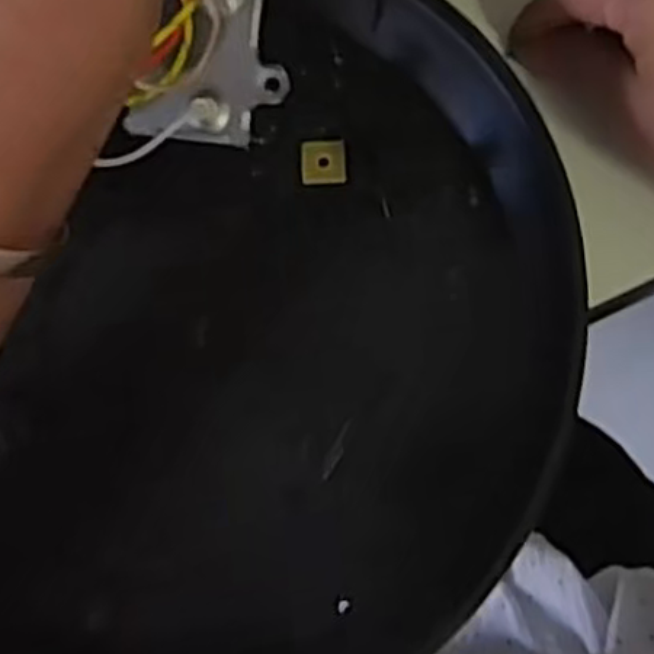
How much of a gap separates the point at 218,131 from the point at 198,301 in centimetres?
5.8

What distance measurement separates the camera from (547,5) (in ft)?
1.013

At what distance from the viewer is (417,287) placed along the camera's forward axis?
31.8 centimetres

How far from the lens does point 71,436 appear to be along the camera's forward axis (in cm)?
32.5

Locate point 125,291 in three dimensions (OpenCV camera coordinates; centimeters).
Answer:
(-6.4, -1.2, 33.3)

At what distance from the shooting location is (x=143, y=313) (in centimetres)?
33.3

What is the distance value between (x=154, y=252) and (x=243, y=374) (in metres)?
0.050

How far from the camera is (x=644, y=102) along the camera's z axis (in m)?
0.281

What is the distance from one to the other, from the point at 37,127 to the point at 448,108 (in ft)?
0.539

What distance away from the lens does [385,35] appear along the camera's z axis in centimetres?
32.9

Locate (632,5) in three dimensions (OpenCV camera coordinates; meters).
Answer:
(0.087, -0.092, 0.267)

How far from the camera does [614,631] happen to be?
0.448 m

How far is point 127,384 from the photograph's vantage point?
32.9 cm

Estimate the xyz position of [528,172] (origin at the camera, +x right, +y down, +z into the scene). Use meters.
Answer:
(0.063, -0.049, 0.301)

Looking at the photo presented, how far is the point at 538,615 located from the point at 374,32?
29.9cm

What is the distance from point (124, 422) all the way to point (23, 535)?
0.043m

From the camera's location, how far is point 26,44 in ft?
0.632
